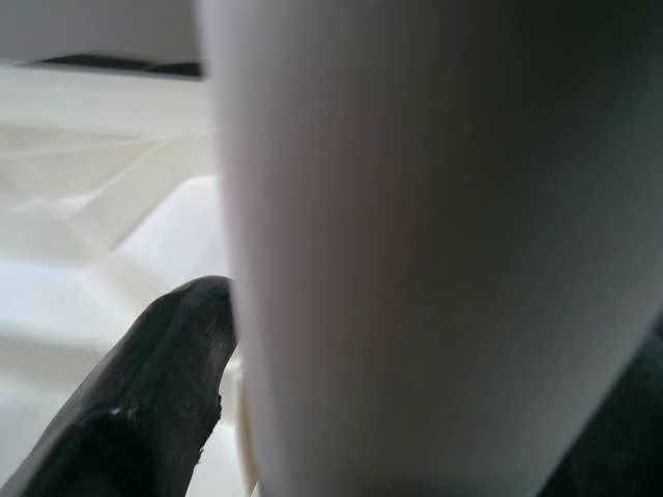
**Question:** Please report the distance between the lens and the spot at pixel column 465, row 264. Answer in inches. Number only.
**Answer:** 1.7

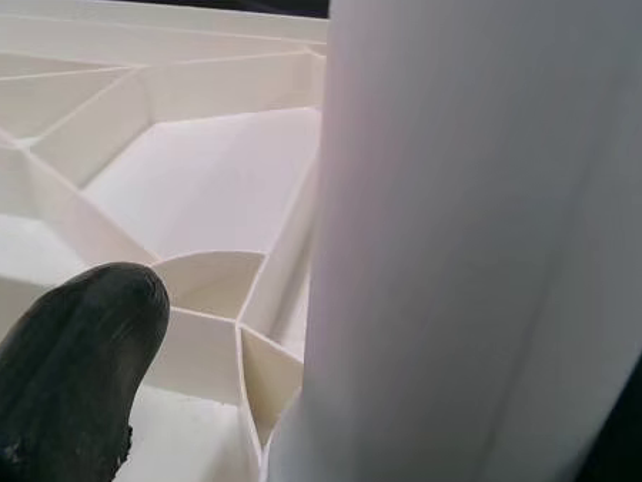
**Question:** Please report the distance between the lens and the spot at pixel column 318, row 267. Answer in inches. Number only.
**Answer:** 2.5

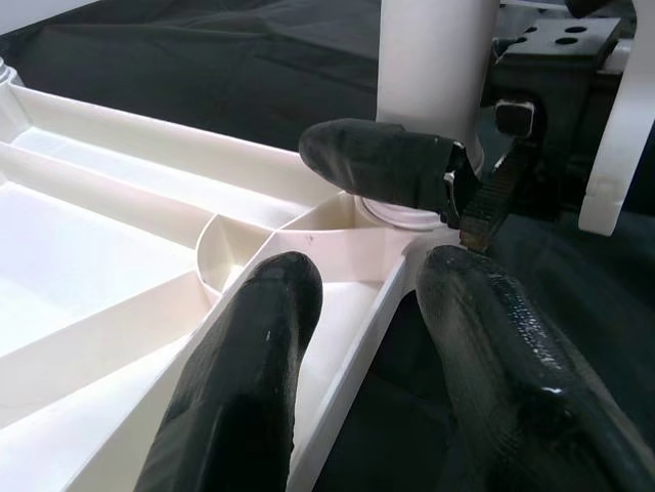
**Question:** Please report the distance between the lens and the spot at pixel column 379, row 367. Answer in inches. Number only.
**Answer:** 6.9

